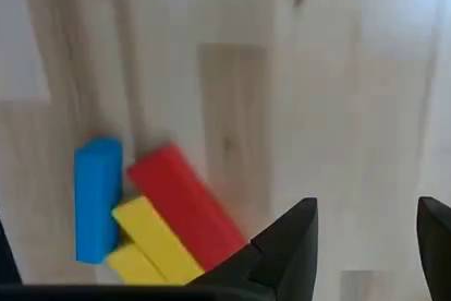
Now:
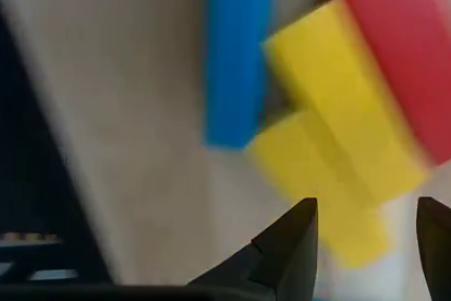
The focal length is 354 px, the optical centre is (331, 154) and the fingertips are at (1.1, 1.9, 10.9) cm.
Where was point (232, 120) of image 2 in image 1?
[91, 247]
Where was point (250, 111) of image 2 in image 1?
[101, 243]
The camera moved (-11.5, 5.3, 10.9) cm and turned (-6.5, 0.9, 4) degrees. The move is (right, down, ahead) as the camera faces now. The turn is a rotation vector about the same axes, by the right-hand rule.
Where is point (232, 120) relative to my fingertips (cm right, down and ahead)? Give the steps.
Same point in image 1: (91, 247)
Lens distortion: small
Corrected for the turn = (91, 247) rotated by (6.5, -0.9, -4) degrees = (95, 222)
Shift in x = 95 - 232 = -137 px
Pixels from centre = 95 - 331 = -236 px
Depth = (focal length * move right - pixels from centre * move ahead) / shift = (354 * (-11.5) - (-236) * 10.9) / (-137) = (-4071 - (-2572.4)) / (-137) = -1498.6 / (-137) = 10.9 cm
Right of the camera = (x - centre x) * depth / focal length = (232 - 331) * 10.9 / 354 = -3.0 cm
Down from the camera = (y - centre y) * depth / focal length = (120 - 154) * 10.9 / 354 = -1.0 cm
Offset = (right, down, depth) - fingertips = (-3.0, -1.0, 10.9) - (1.1, 1.9, 10.9) = (-4.1, -2.9, 0.0) cm
Between the fingers? no
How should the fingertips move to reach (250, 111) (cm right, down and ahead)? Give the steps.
Same point in image 1: (101, 243)
Lens distortion: small
Corrected for the turn = (101, 243) rotated by (6.5, -0.9, -4) degrees = (104, 218)
Shift in x = 104 - 250 = -146 px
Pixels from centre = 104 - 331 = -227 px
Depth = (focal length * move right - pixels from centre * move ahead) / shift = (354 * (-11.5) - (-227) * 10.9) / (-146) = (-4071 - (-2474.3)) / (-146) = -1596.7 / (-146) = 10.9 cm
Right of the camera = (x - centre x) * depth / focal length = (250 - 331) * 10.9 / 354 = -2.5 cm
Down from the camera = (y - centre y) * depth / focal length = (111 - 154) * 10.9 / 354 = -1.3 cm
Offset = (right, down, depth) - fingertips = (-2.5, -1.3, 10.9) - (1.1, 1.9, 10.9) = (-3.6, -3.2, 0.0) cm
Between the fingers? no
